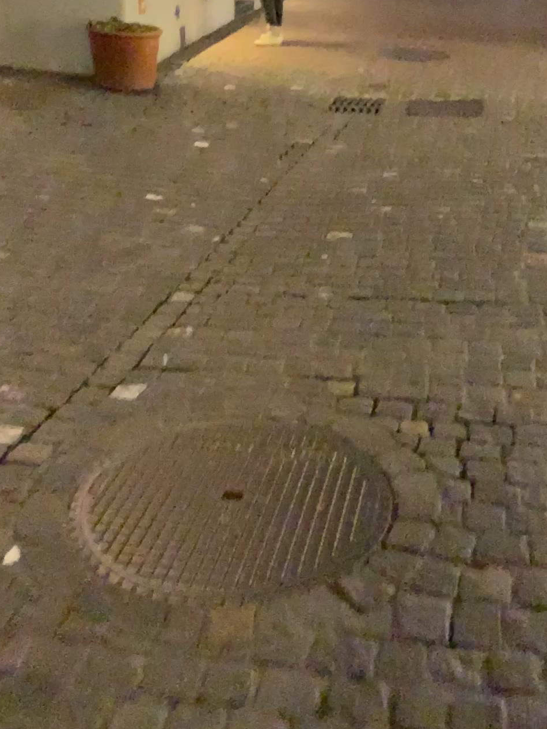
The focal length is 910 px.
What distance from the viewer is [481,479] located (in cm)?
215

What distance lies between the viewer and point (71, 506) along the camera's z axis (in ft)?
6.87

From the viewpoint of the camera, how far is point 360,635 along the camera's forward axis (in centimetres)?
171

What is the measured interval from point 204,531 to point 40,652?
442 mm

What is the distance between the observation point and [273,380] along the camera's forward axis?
2640mm

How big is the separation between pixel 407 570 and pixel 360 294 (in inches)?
58.7

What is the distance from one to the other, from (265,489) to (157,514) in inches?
10.2

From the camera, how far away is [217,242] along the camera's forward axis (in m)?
3.70

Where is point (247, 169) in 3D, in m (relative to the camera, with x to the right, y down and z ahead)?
(-0.13, -1.01, 4.70)

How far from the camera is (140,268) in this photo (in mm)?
3435

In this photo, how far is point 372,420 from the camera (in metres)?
2.43

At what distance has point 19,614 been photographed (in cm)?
178

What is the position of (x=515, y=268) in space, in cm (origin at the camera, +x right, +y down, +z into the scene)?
(92, -36, 342)

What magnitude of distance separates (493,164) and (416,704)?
12.2ft

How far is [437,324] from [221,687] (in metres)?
1.65

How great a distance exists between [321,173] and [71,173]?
126 centimetres

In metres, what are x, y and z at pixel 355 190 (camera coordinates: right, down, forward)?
(0.40, -0.84, 4.35)

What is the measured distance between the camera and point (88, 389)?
2.61 meters
